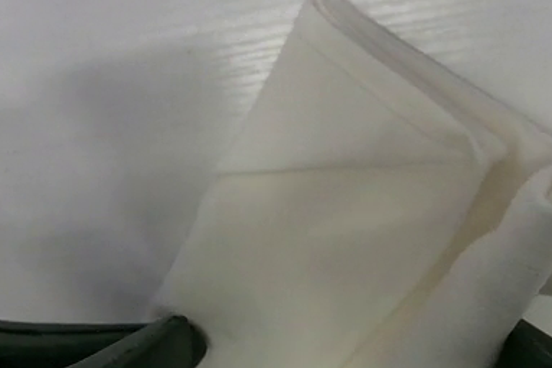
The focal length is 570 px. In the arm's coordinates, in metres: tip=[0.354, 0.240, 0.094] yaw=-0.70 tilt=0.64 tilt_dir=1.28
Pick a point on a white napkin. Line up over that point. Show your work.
White napkin: at (388, 215)
Where the gripper would land: (388, 263)
Offset right in the image ≈ 0.000 m
Offset up in the image ≈ 0.017 m
Image right, in the arm's axes = (cos(yaw), sin(yaw)) = (cos(-0.70), sin(-0.70)) = (0.765, -0.644)
Image up, in the arm's axes = (-sin(yaw), cos(yaw)) = (0.644, 0.765)
Move = offset right · image right + offset up · image up = 0.000 · (0.765, -0.644) + 0.017 · (0.644, 0.765) = (0.011, 0.013) m
Target = tip + move = (0.354, 0.240) + (0.011, 0.013) = (0.365, 0.253) m
Distance to move = √(0.011² + 0.013²) = 0.017 m
Already lined up (within 0.02 m)? 0.017 < 0.02, so yes
